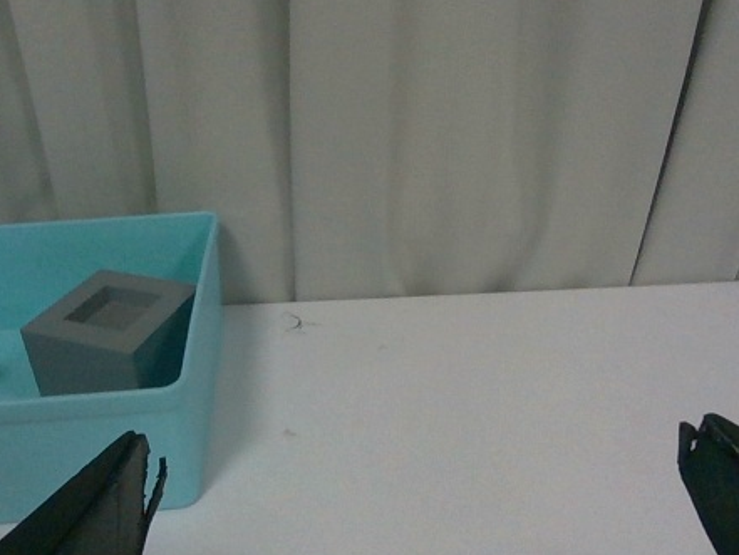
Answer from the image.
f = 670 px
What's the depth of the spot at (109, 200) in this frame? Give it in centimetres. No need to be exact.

Approx. 55 cm

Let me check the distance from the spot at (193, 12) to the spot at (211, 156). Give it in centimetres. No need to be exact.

Approx. 11 cm

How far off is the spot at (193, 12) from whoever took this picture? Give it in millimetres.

Approx. 473 mm

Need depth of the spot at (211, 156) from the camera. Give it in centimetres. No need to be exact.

Approx. 54 cm

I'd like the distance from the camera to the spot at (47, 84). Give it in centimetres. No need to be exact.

Approx. 49 cm

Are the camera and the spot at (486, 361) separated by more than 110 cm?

No

